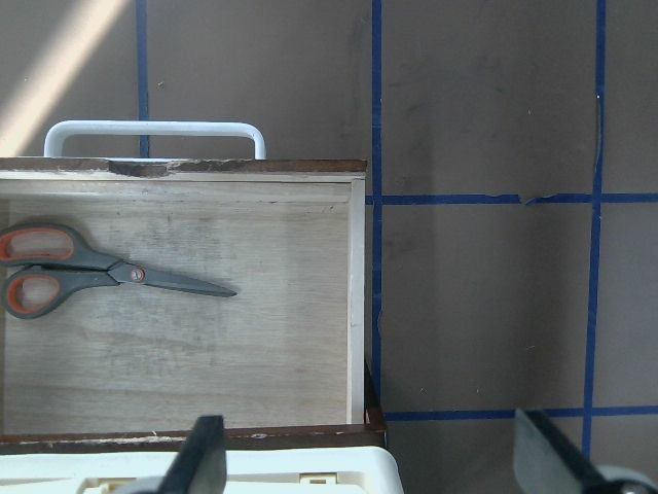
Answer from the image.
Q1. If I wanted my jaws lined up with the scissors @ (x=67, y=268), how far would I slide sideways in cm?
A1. Should be 22.8 cm left.

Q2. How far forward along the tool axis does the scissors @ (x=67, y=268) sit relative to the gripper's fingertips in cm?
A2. Around 22.6 cm forward.

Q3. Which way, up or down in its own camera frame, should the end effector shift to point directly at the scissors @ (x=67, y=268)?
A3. Camera frame says up.

